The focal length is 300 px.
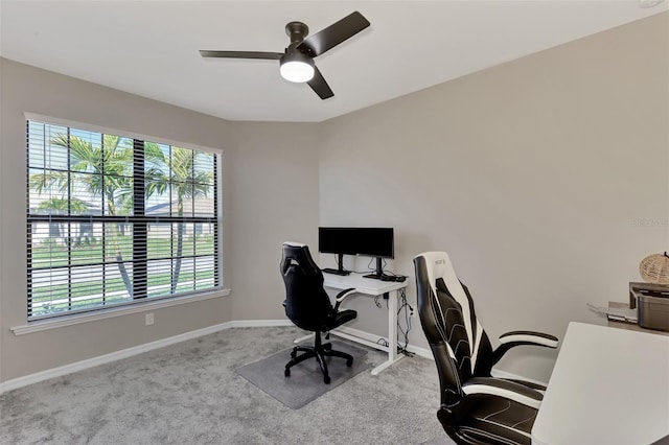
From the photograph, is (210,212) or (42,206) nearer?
(42,206)

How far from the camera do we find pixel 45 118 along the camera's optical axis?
102 inches

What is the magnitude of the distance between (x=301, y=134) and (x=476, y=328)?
3.11 meters

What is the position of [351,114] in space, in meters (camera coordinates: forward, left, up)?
(3.66, -0.21, 1.30)

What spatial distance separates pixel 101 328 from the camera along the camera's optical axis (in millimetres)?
2902

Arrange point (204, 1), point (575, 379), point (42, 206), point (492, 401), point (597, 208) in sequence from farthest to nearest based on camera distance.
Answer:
point (42, 206)
point (597, 208)
point (204, 1)
point (492, 401)
point (575, 379)

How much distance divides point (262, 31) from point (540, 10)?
180 cm

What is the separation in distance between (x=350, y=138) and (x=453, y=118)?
123 centimetres

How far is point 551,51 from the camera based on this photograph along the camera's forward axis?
232 centimetres

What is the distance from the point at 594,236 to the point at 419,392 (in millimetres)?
1735

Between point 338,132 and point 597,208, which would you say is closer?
point 597,208

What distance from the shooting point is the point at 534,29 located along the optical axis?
2.09m

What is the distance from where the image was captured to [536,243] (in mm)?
2406

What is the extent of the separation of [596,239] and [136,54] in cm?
372

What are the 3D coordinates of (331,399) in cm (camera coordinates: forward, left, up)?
(232, 2, -135)

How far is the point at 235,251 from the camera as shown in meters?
3.94

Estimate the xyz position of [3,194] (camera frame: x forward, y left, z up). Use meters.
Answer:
(2.43, 2.65, 0.22)

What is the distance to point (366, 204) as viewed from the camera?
11.6 feet

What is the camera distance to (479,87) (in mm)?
2693

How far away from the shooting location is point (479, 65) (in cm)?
258

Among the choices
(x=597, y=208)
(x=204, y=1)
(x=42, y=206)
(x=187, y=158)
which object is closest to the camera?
(x=204, y=1)

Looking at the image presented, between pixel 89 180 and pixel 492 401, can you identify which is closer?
pixel 492 401

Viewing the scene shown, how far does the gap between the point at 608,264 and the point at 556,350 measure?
75 centimetres
